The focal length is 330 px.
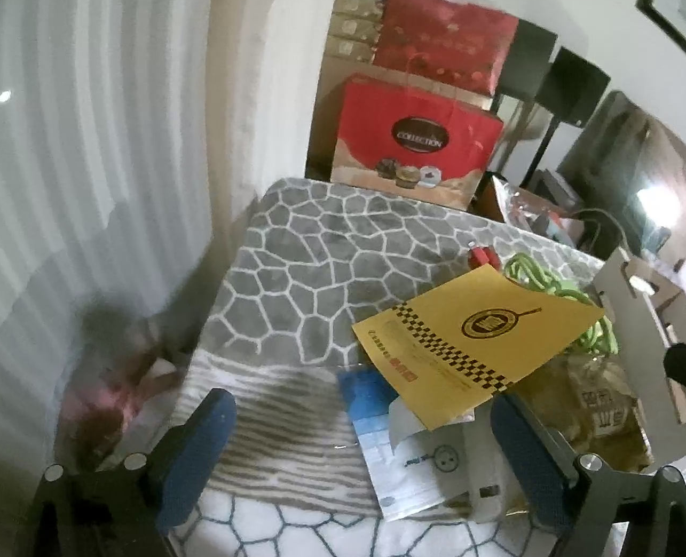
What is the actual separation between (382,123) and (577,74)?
65.4 cm

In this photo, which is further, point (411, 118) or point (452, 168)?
point (452, 168)

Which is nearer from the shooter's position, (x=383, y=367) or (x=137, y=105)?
(x=383, y=367)

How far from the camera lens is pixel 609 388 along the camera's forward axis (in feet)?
0.483

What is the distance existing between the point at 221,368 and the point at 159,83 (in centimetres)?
27.3

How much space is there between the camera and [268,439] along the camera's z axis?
0.551ft

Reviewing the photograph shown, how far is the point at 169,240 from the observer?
1.281ft

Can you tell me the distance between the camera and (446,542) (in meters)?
0.133

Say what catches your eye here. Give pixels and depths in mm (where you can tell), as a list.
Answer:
- yellow checkered packet (478, 342): 175 mm
- white curtain (72, 172)
- stone-pattern cloth (328, 257): 278 mm
- blue-and-white pouch (408, 460): 167 mm

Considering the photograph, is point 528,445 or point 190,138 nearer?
point 528,445

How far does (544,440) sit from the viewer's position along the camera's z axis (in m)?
0.069

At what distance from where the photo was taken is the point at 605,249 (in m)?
0.670

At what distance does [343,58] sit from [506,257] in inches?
21.68

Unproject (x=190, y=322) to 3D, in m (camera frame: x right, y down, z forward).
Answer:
(-0.254, 0.069, 0.503)

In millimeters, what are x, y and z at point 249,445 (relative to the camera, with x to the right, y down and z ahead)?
(-54, 93, 163)

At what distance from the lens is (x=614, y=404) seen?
13.6cm

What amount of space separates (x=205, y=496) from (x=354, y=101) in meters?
0.626

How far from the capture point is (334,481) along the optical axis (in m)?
0.156
